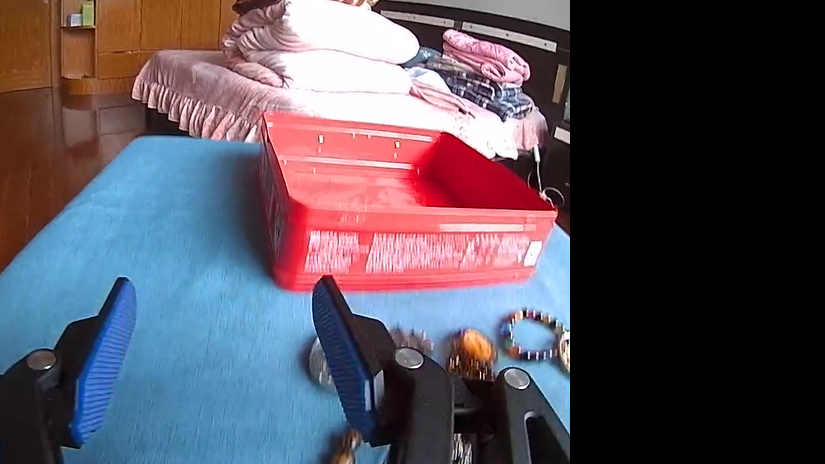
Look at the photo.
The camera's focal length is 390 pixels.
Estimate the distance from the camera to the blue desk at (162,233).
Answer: 30.4cm.
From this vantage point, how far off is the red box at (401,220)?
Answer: 24.5cm.
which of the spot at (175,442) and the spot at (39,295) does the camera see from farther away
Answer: The spot at (39,295).
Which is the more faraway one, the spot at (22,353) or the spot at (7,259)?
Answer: The spot at (7,259).
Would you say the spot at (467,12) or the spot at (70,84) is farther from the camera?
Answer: The spot at (70,84).
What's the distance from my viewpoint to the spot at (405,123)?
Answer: 118.7cm.
